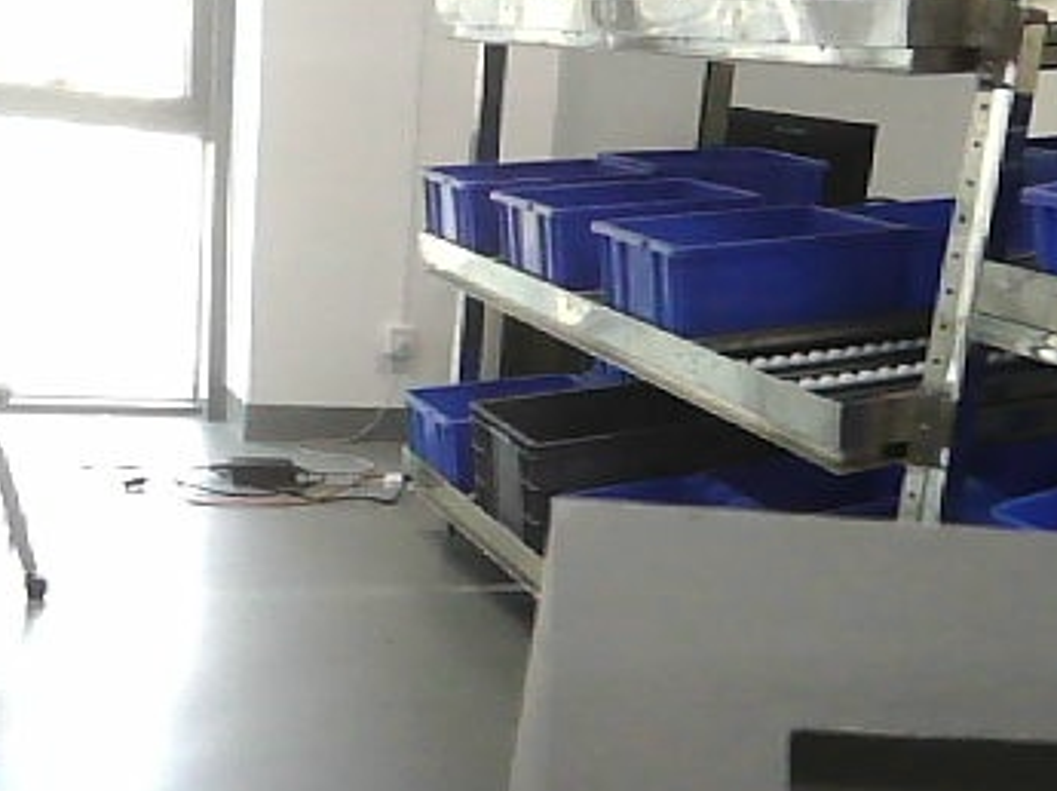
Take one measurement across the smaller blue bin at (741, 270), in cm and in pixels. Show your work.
Real span ≈ 52.8 cm
Edge pixels: (609, 280), (905, 258)
Span in pixels = √((905 − 609)² + (280 − 258)²) = 297 px
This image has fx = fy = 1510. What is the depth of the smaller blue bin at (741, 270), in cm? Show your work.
Depth = focal length × real span / span in pixels = 1510 × 52.8 / 297 = 268.4 cm
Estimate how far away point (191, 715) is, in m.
2.720
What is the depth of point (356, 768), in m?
2.589
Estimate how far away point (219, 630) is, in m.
3.130
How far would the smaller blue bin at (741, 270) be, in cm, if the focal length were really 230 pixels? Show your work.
Depth = focal length × real span / span in pixels = 230 × 52.8 / 297 = 40.9 cm
